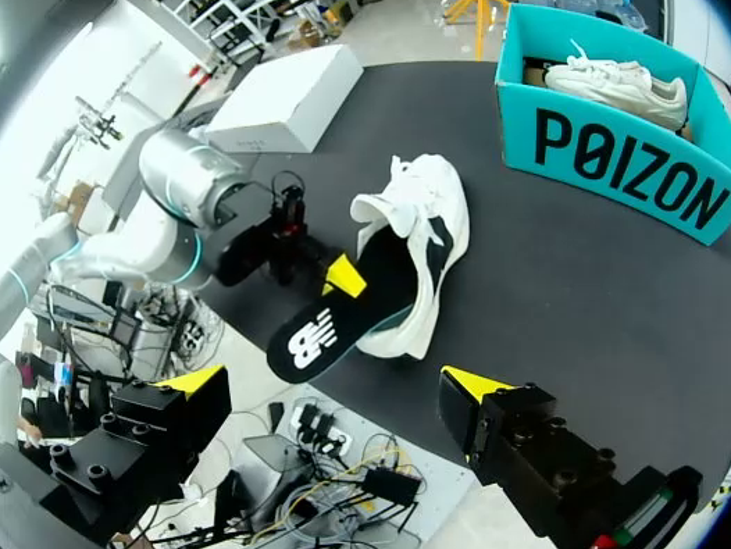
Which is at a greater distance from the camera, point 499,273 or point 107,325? Point 107,325.
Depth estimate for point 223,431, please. 1.350 meters.
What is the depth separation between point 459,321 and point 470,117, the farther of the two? 0.089 meters.
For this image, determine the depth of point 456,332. 0.357 meters.
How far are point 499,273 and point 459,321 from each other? 0.082 meters.
